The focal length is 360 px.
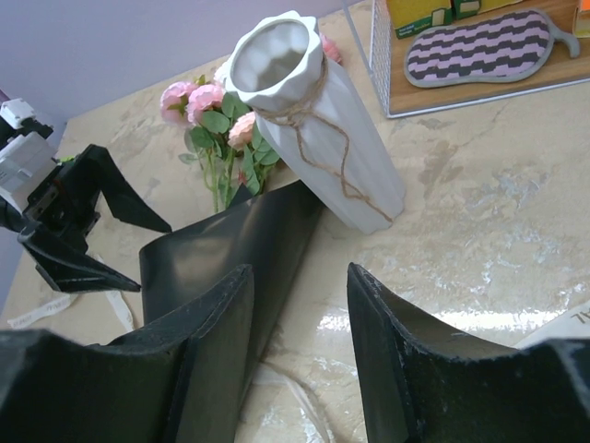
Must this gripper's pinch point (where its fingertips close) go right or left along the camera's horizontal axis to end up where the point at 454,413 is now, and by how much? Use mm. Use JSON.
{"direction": "right", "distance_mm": 23}

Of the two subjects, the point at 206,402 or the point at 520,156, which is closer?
the point at 206,402

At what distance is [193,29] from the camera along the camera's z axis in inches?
24.68

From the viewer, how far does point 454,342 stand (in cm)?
6.9

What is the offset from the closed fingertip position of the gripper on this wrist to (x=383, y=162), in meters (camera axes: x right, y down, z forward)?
(0.074, -0.076, 0.178)

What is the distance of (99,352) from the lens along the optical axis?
4.1cm

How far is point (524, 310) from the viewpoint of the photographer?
1.058 ft

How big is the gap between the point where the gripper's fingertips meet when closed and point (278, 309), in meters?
0.272

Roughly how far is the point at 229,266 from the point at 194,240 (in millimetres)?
48

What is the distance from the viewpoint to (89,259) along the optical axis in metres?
0.355

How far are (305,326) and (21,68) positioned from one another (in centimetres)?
79.0

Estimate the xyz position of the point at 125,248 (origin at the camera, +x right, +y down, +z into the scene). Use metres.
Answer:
(-0.294, 0.036, 0.600)

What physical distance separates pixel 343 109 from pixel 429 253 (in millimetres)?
197

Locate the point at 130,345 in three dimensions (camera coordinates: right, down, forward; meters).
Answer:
(-0.031, 0.021, 0.065)

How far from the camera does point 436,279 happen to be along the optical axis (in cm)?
36.6

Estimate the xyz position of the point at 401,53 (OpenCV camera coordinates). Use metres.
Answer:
(0.129, -0.225, 0.468)

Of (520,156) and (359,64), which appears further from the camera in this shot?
(359,64)

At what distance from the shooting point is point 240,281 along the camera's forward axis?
0.120m

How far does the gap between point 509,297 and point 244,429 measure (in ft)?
1.013

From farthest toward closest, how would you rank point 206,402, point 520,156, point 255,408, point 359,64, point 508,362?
point 359,64, point 255,408, point 520,156, point 206,402, point 508,362

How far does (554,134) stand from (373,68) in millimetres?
198

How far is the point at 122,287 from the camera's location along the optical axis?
379 mm

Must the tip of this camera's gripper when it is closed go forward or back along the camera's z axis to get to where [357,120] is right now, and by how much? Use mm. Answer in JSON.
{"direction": "forward", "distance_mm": 118}

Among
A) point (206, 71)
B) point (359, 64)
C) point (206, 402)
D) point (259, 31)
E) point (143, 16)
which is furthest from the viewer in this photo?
point (206, 71)

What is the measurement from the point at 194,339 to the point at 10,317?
2.695 ft

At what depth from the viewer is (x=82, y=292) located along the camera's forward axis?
0.386 metres

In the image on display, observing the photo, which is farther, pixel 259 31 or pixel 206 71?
pixel 206 71
